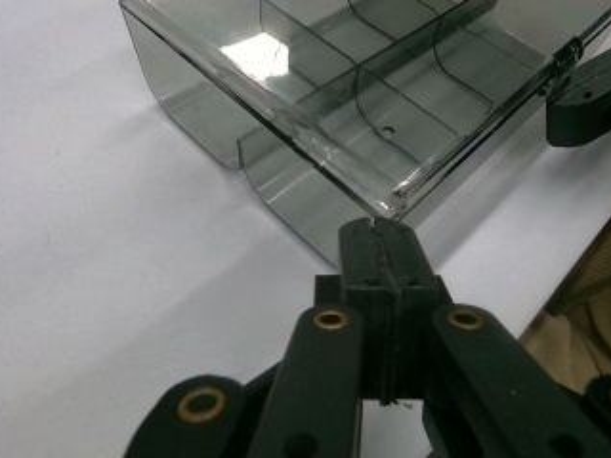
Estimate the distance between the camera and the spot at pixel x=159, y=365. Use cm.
About 12.6 centimetres.
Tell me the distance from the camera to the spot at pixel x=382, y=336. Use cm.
About 7.8 centimetres.
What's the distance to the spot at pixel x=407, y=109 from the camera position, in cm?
About 19.0 centimetres.
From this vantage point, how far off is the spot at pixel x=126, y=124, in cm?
About 17.3 centimetres.
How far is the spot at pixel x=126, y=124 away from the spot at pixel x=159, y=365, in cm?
About 10.0 centimetres.
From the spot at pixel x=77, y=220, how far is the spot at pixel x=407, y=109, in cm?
About 14.4 centimetres.
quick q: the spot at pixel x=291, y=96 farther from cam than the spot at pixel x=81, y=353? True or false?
True.
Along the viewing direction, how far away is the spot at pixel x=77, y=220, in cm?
About 14.9 centimetres.
